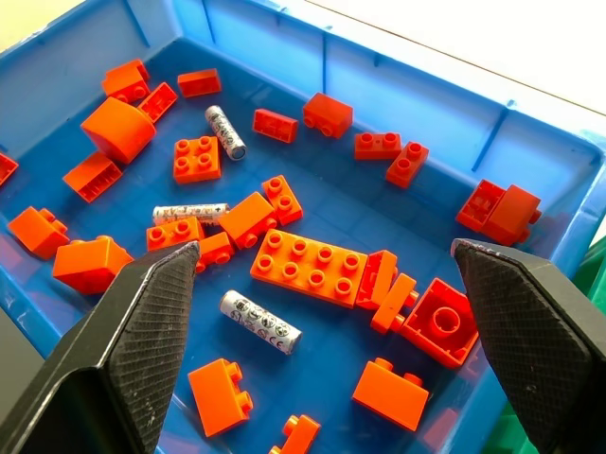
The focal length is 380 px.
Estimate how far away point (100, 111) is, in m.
0.252
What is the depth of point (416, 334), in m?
0.170
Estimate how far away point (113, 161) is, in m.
0.268
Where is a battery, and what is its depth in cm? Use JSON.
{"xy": [237, 306], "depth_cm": 19.1}
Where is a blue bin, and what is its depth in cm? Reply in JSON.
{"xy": [495, 130], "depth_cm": 19.3}
